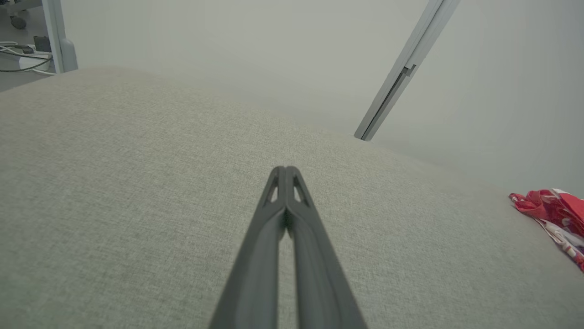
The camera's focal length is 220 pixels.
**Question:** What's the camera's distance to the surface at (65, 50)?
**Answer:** About 0.73 m from the camera.

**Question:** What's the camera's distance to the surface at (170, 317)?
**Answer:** About 0.14 m from the camera.

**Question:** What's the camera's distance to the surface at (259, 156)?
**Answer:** About 0.29 m from the camera.

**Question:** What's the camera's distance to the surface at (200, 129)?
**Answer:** About 0.30 m from the camera.

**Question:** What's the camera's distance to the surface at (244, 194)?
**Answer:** About 0.23 m from the camera.

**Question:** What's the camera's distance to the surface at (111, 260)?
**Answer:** About 0.15 m from the camera.

